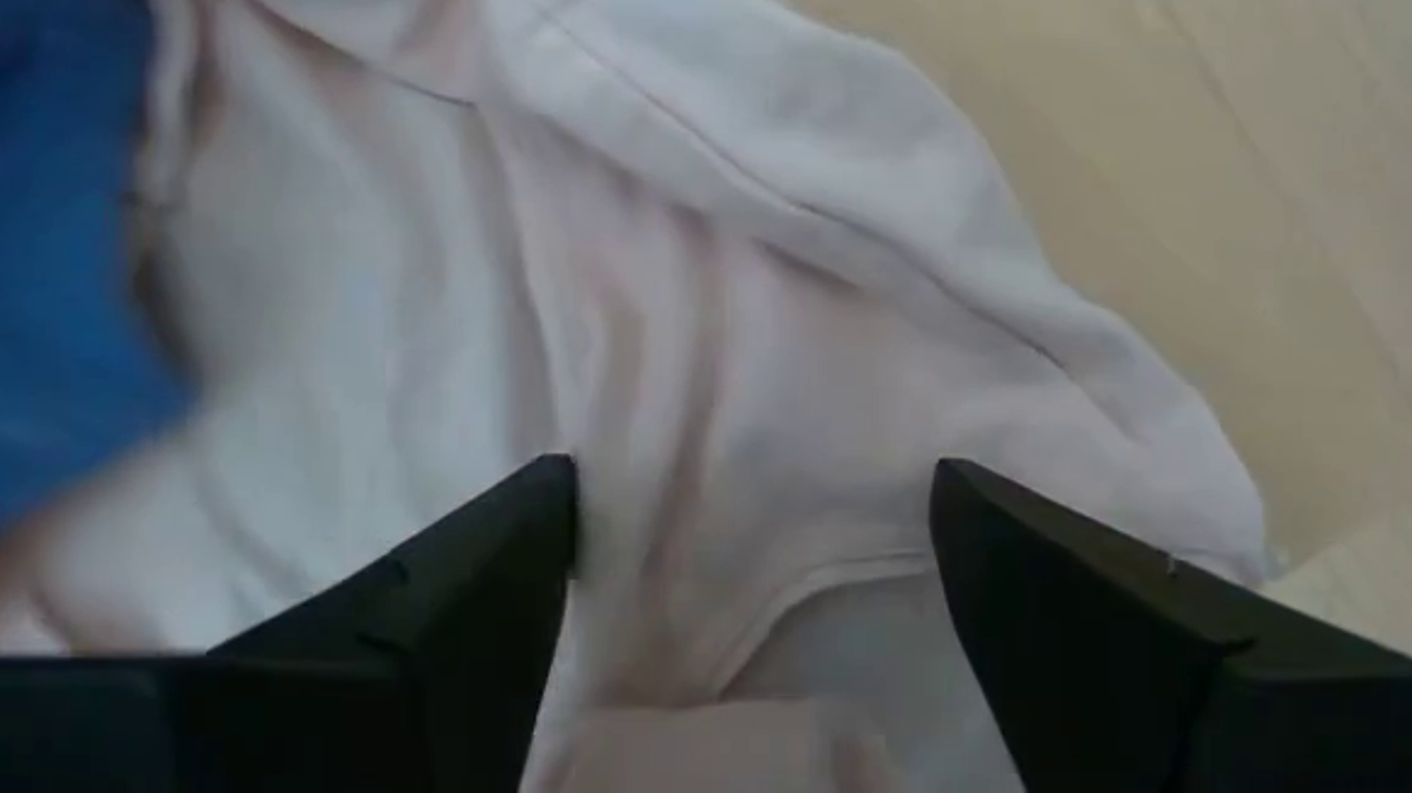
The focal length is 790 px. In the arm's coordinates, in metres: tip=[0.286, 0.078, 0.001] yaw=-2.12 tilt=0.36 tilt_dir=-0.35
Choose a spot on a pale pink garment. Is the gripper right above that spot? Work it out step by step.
Pale pink garment: at (716, 284)
Where the gripper would land: (763, 485)
Error right in the picture ≈ -0.007 m
Error up in the picture ≈ 0.029 m
Picture right, in the arm's axes = (cos(yaw), sin(yaw)) = (cos(-2.12), sin(-2.12)) = (-0.522, -0.853)
Picture up, in the arm's axes = (-sin(yaw), cos(yaw)) = (0.853, -0.522)
Move = error right × picture right + error up × picture up = -0.007 × (-0.522, -0.853) + 0.029 × (0.853, -0.522) = (0.028, -0.009) m
New position = tip + move = (0.286, 0.078) + (0.028, -0.009) = (0.314, 0.069) m
Length of the move = √(0.028² + (-0.009)²) = 0.029 m
Lined up (within 0.02 m)? 0.029 ≥ 0.02, so no
